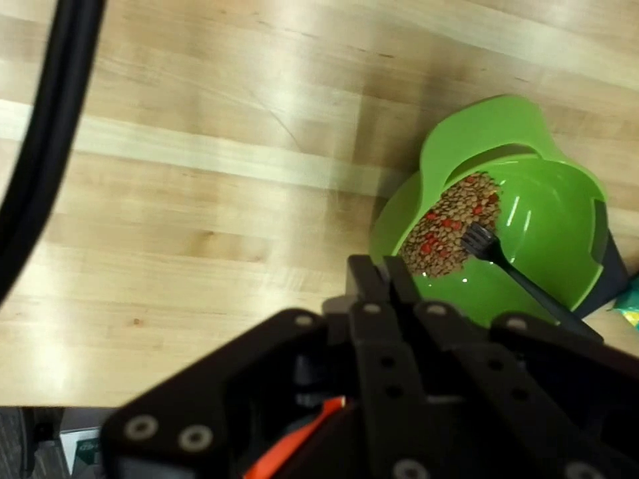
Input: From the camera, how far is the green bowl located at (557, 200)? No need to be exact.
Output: about 16 in
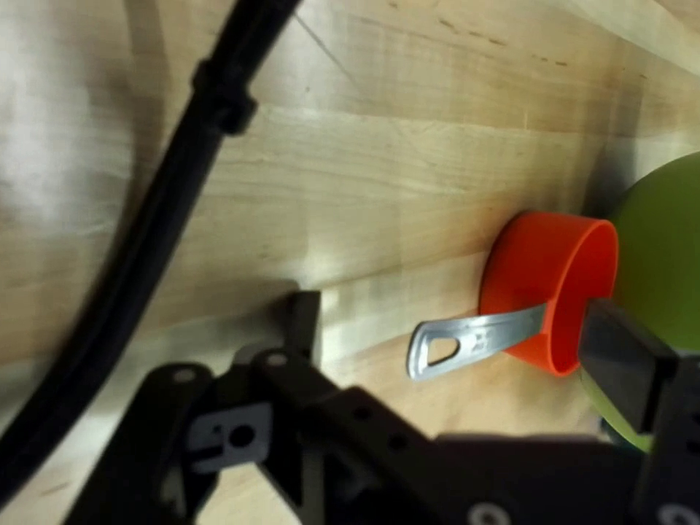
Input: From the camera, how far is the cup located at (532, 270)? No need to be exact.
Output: about 9 in
